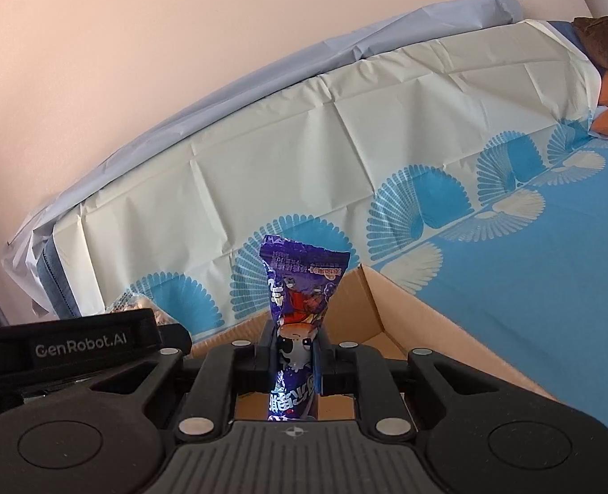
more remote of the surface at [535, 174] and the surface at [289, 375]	The surface at [535, 174]
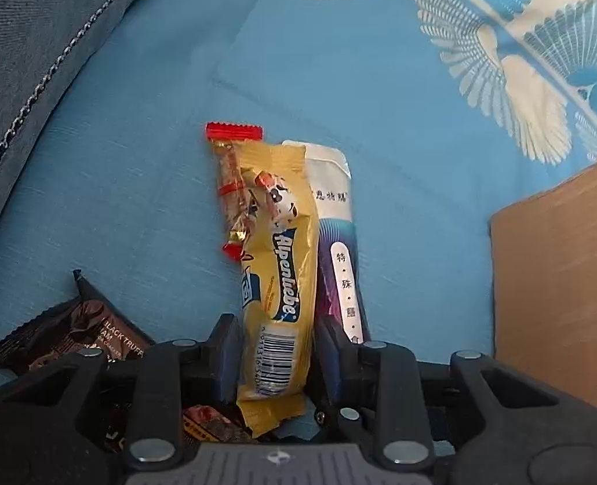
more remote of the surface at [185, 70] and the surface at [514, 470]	The surface at [185, 70]
